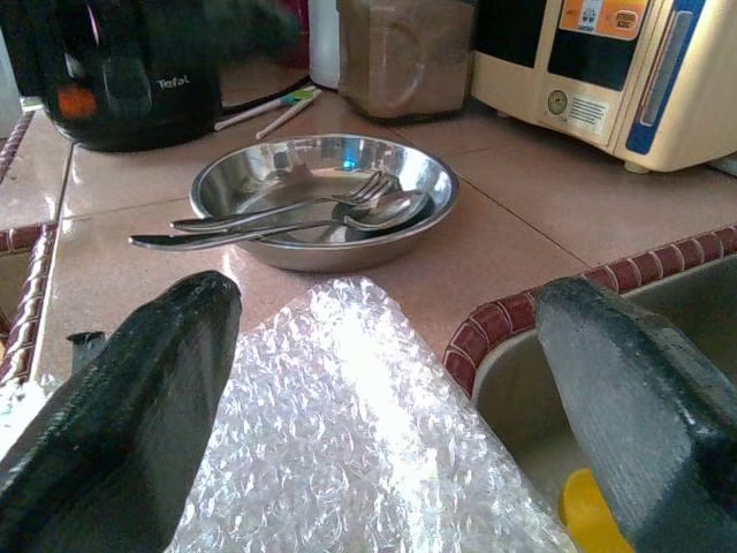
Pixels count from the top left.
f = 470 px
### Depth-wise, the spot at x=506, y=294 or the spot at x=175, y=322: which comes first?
the spot at x=175, y=322

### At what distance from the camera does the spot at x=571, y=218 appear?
313 mm

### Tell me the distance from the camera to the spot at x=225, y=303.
91 mm

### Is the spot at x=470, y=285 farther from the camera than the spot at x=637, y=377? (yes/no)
yes

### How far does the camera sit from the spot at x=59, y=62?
364 mm

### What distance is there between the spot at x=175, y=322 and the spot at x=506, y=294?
203 mm

